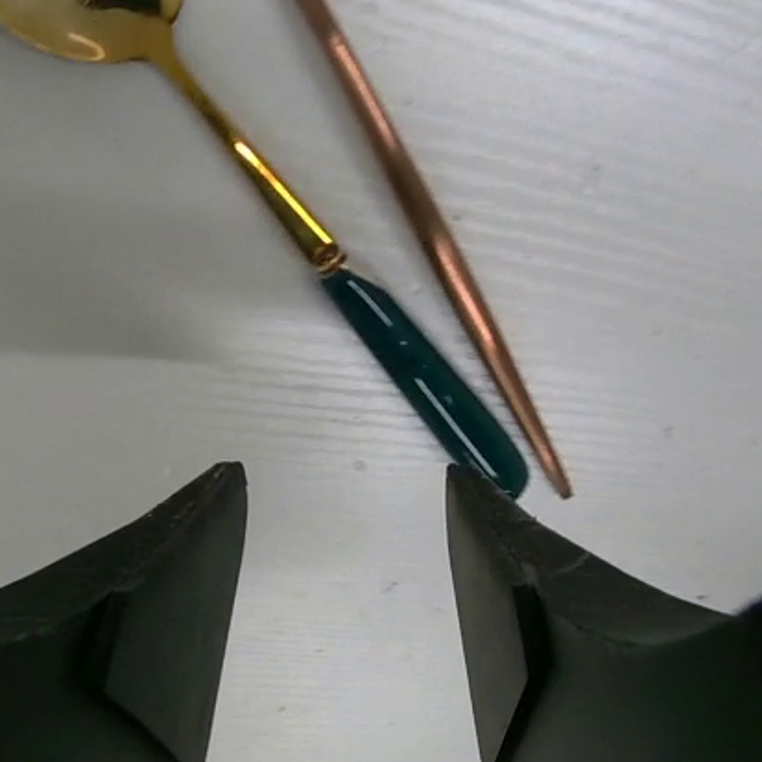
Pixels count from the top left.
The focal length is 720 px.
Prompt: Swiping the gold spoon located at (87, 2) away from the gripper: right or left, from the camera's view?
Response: left

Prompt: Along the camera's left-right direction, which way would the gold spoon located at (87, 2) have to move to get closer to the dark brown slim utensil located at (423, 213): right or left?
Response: right

